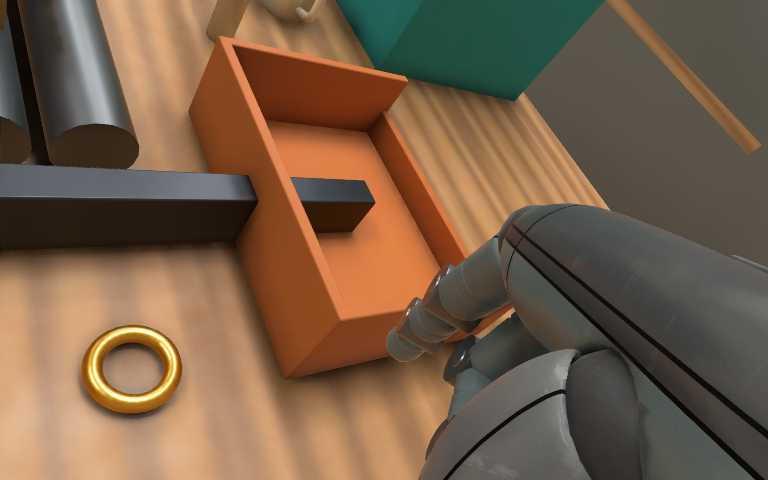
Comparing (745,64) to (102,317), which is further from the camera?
(745,64)

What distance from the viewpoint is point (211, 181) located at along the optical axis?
0.414m

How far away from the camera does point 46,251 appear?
0.372 m

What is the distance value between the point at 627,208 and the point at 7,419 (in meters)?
1.589

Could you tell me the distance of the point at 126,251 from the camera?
0.404 metres

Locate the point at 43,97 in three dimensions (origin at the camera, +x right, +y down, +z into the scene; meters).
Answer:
(-0.246, -0.103, 0.399)

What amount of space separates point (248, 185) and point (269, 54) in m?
0.142

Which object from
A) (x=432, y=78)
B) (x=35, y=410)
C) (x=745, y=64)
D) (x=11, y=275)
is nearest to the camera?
(x=35, y=410)

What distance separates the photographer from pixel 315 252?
1.237 feet

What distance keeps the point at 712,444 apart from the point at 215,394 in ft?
1.167

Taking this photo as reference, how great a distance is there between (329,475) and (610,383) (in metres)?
0.341

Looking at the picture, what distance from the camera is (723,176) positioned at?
1406mm

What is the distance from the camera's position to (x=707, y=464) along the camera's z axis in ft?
0.208

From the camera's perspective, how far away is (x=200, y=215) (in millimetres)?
412

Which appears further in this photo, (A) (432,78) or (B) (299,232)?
(A) (432,78)

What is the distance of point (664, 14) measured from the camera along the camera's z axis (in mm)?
1500

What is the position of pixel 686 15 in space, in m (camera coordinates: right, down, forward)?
(0.797, -0.592, 1.458)

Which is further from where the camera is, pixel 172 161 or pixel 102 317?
pixel 172 161

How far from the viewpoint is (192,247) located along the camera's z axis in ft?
1.433

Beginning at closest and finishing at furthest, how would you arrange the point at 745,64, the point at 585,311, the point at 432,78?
the point at 585,311 → the point at 432,78 → the point at 745,64

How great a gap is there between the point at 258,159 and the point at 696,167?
1383 millimetres

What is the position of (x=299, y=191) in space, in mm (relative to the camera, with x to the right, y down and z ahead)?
(-70, -40, 459)

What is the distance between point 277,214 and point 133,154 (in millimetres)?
122
